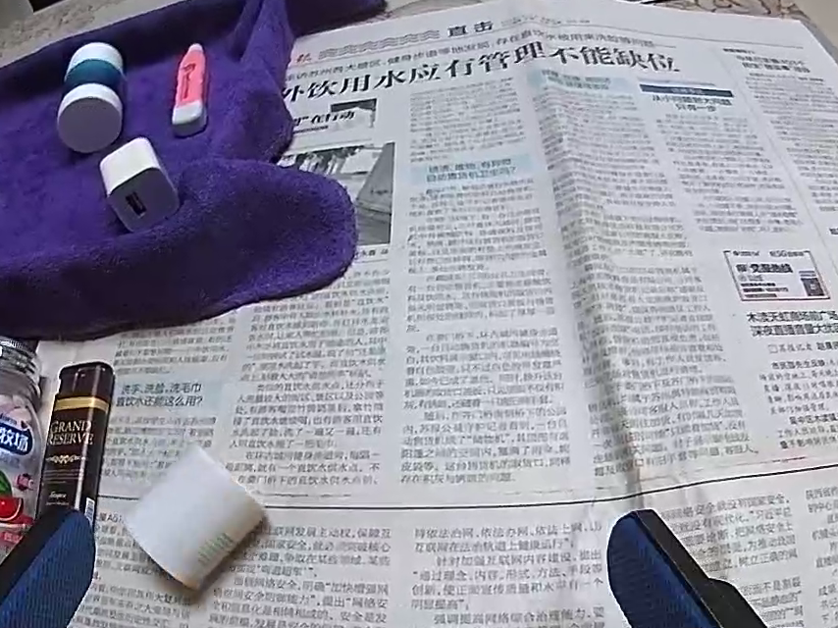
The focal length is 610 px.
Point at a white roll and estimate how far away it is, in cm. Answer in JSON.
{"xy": [198, 529], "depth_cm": 15.5}
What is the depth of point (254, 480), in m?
0.18
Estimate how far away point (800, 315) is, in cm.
16.3
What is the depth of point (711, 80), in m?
0.23
